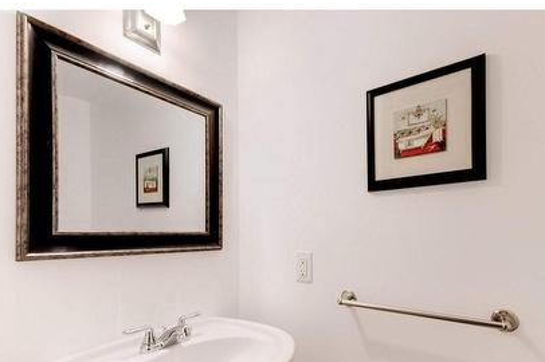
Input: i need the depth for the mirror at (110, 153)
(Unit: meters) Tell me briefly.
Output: 1.141 m or so.
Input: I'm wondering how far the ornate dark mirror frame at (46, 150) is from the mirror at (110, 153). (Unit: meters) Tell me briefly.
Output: It comes to 0.182 m.
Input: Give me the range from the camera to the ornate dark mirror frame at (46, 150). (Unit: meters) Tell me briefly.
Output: About 0.983 m.
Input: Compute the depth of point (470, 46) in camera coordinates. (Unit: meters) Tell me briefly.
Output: Around 1.055 m.
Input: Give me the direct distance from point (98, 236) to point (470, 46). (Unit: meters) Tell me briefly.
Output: They're about 1.187 m apart.
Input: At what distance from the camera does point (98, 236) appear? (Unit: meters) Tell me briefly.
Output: It's 1.094 m away.
